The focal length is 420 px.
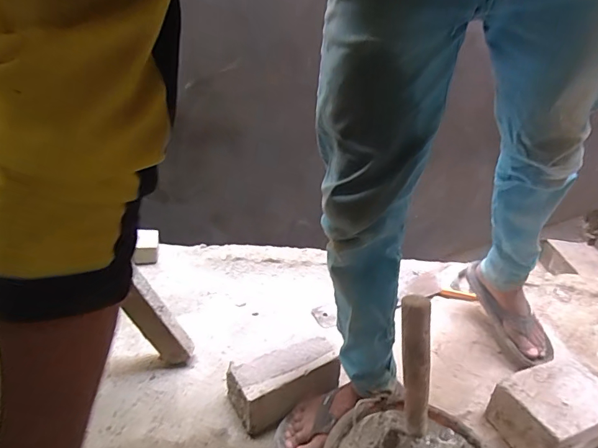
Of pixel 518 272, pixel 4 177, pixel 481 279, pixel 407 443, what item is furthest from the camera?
pixel 481 279

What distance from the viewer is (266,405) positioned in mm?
721

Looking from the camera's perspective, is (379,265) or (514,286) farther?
(514,286)

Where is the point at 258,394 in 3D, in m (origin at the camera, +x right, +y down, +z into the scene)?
(-0.067, 0.288, 0.700)

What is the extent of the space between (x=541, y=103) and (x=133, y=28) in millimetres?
542

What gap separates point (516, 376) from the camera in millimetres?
754

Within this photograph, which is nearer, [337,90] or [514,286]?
[337,90]

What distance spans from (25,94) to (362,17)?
0.36 m

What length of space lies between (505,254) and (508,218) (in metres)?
0.10

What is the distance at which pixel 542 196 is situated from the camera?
711 millimetres

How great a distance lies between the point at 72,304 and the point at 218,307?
2.428ft

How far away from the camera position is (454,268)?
1120mm

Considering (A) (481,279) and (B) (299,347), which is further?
(A) (481,279)

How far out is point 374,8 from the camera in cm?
45.1

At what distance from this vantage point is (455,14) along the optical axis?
46.8cm

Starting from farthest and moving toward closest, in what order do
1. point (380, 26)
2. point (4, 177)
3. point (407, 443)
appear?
point (407, 443), point (380, 26), point (4, 177)

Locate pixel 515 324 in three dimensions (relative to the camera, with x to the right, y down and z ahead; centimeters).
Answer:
(47.3, 21.9, 89.2)

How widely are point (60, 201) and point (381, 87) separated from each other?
367mm

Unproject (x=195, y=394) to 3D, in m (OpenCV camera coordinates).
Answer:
(-0.196, 0.324, 0.794)

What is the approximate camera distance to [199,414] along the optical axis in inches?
29.80

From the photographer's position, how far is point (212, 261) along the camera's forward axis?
3.733 ft

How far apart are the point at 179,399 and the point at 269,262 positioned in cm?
44.9

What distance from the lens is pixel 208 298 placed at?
1.02m
